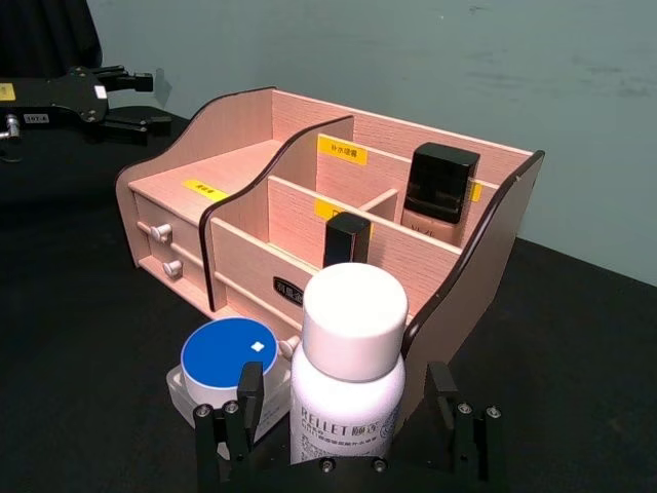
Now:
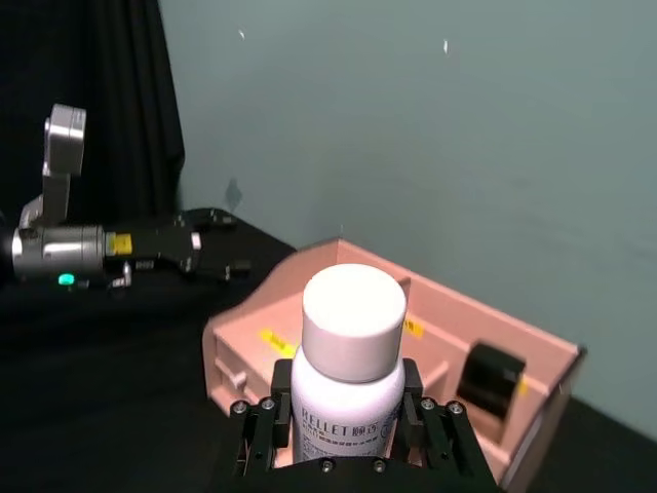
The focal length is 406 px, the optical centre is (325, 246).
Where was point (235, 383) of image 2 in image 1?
[159, 233]
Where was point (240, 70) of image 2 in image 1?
out of view
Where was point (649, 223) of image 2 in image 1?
[608, 29]
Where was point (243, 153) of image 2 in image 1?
[165, 31]
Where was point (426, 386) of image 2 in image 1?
[372, 206]
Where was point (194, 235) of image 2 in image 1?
[98, 88]
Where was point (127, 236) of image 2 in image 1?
[8, 85]
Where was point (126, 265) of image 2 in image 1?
[11, 116]
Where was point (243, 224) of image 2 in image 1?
[176, 117]
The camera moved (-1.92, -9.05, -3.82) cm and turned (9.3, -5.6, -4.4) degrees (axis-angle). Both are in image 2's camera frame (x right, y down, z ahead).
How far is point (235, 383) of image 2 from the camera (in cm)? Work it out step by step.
Match in image 1: (159, 233)
Lens distortion: small
Corrected for the turn = (159, 233) rotated by (-9.3, 5.6, 4.4) degrees = (202, 288)
Shift in y = 288 − 383 = -95 px
Pixels from centre = 288 − 246 = 42 px
Depth = (focal length × move down − pixels from centre × move ahead) ÷ shift = (406 × (-9.05) − 42 × (-3.82)) ÷ (-95) = (-3674.3 − (-160.44)) ÷ (-95) = -3513.86 ÷ (-95) = 37.0 cm
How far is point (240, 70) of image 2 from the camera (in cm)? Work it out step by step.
Match in image 1: out of view, so can't triangulate
Estimated depth ≈ 78.8 cm
